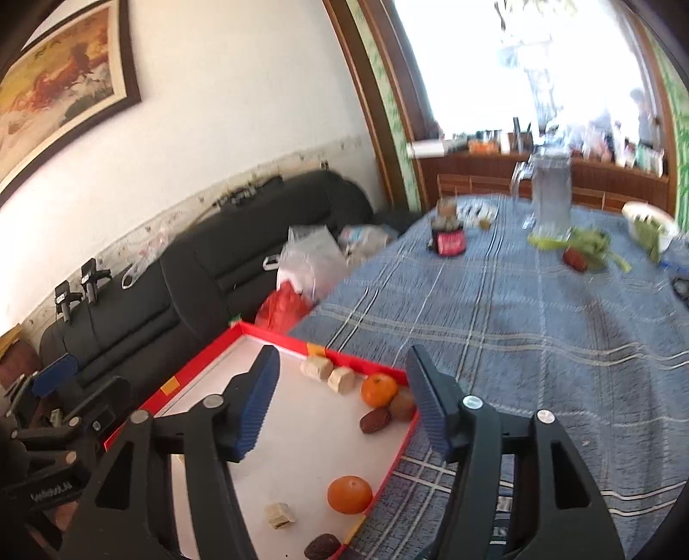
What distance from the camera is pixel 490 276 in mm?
339

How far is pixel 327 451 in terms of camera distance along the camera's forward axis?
19.2 centimetres

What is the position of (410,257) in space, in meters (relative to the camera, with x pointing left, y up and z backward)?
(-0.116, 0.046, -0.436)

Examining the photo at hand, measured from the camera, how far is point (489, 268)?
35.6 centimetres

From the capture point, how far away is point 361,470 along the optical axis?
17.0 centimetres

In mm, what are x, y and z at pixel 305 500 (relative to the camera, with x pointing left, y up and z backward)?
(27, -166, -153)

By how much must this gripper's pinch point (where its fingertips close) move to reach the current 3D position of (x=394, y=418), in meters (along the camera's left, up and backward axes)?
(-0.045, -0.079, -0.077)

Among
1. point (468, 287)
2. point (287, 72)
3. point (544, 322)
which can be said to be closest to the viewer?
point (544, 322)

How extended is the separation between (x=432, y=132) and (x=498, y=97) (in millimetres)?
417

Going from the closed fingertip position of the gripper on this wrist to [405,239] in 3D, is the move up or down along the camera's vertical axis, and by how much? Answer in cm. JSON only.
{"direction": "up", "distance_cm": 12.4}

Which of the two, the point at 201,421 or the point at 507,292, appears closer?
the point at 201,421

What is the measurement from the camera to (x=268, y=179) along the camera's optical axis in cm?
124.4

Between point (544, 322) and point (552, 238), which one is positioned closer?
point (544, 322)

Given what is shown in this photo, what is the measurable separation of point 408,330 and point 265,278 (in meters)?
0.833

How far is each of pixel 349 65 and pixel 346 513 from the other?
1.673 m

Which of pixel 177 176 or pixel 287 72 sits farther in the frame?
pixel 287 72

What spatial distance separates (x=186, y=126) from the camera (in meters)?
0.940

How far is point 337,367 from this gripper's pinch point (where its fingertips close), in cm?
14.1

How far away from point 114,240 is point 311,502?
1303mm

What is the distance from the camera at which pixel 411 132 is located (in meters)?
1.119

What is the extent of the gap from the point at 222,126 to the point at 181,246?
0.651m

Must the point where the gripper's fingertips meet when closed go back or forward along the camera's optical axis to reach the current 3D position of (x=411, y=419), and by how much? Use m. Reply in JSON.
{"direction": "forward", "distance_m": 0.065}

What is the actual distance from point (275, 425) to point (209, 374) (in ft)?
0.430

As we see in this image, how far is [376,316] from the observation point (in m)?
0.342

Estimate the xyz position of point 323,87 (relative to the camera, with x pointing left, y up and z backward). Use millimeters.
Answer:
(109, 1201, -1288)

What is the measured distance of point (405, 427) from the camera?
0.197 m

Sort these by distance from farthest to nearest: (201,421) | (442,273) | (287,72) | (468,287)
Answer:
(287,72) → (442,273) → (468,287) → (201,421)
